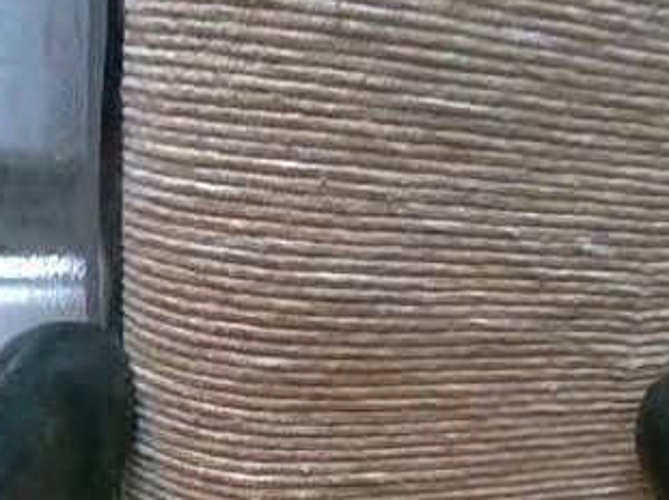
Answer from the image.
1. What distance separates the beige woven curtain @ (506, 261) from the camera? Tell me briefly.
Looks like 98 mm.
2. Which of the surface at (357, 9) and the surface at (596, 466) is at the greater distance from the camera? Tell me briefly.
It's the surface at (596, 466).
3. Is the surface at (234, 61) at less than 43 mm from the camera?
Nope
